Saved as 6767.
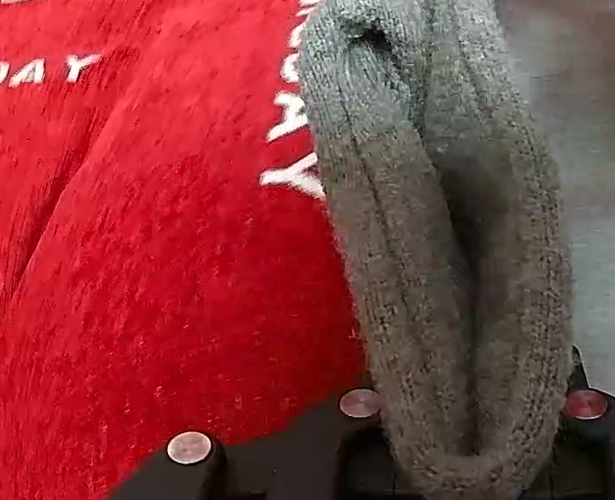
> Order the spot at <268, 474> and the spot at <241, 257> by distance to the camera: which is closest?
the spot at <268, 474>
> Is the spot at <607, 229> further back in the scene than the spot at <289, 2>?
no
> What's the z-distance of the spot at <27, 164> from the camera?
33.2 cm
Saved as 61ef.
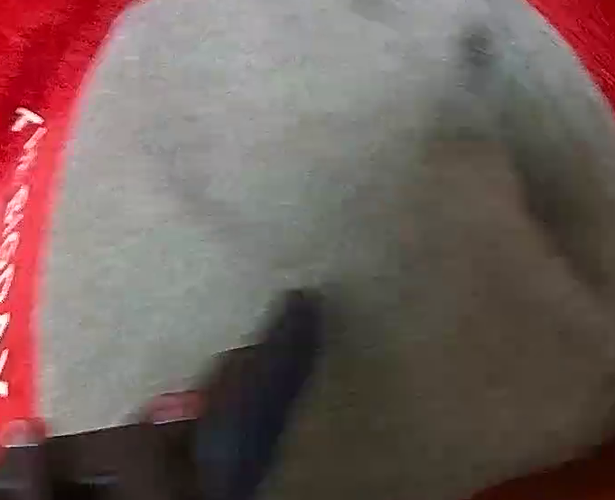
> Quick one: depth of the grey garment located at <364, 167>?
17.4 cm
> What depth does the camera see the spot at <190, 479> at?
8.0 cm
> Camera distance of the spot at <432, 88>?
17.1 cm
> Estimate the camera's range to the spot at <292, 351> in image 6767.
21.0 cm
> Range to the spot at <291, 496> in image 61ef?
15.8 cm
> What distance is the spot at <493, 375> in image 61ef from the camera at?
13.5 cm
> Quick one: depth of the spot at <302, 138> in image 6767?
26.4 cm
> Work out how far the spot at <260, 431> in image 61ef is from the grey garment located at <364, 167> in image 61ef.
10.1 cm
